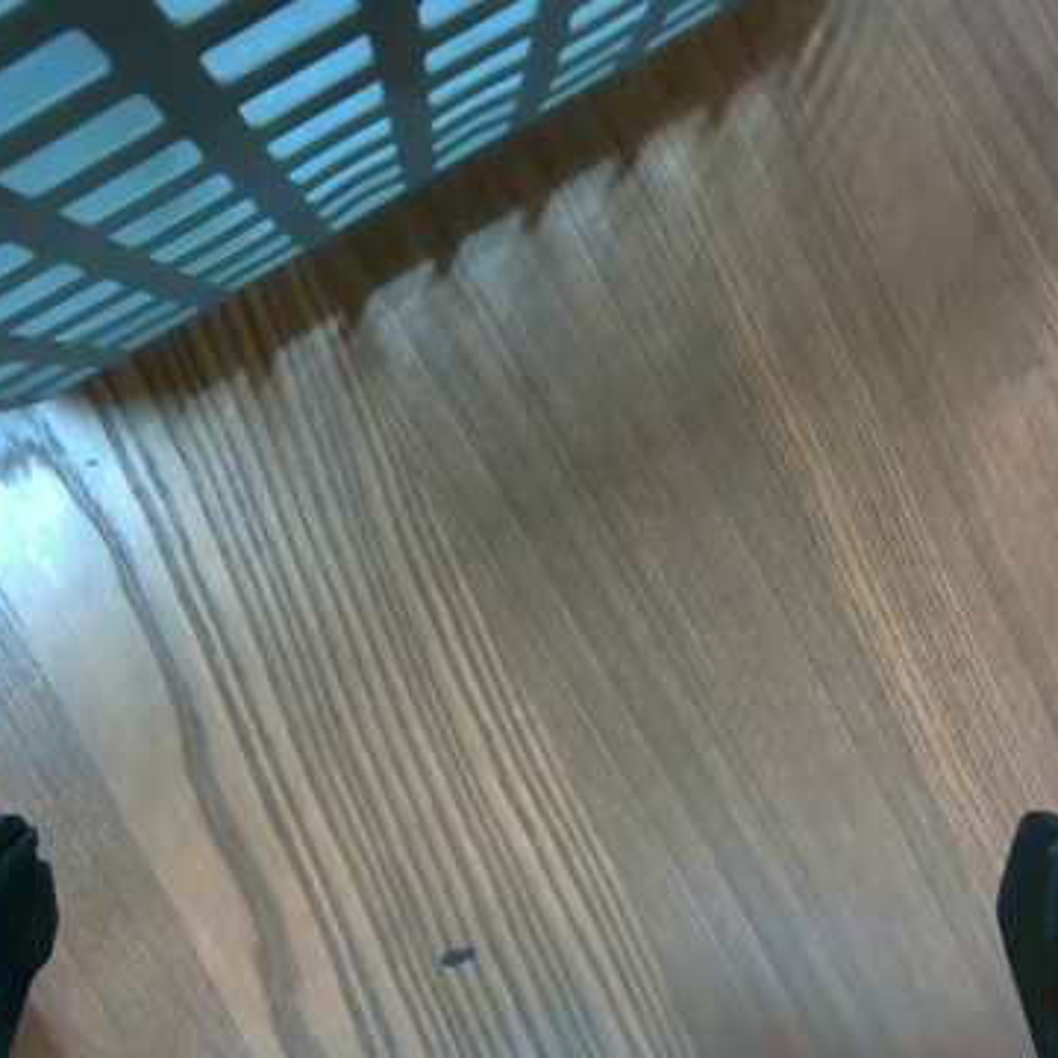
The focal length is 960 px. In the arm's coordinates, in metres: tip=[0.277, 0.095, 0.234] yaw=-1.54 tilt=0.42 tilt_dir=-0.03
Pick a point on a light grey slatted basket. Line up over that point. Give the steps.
Light grey slatted basket: pixel (30, 148)
Where the gripper would land: (506, 604)
Error right in the picture: about -0.072 m
Error up in the picture: about 0.089 m
Picture right, in the arm's axes = (cos(yaw), sin(yaw)) = (cos(-1.54), sin(-1.54)) = (0.031, -1.000)
Picture up, in the arm's axes = (-sin(yaw), cos(yaw)) = (1.000, 0.031)
Move = error right * picture right + error up * picture up = -0.072 * (0.031, -1.000) + 0.089 * (1.000, 0.031) = (0.087, 0.075) m
Target = tip + move = (0.277, 0.095) + (0.087, 0.075) = (0.364, 0.170) m
Length of the move = sqrt(0.087^2 + 0.075^2) = 0.115 m
Lined up to begin with (within 0.02 m)? 0.115 >= 0.02, so no
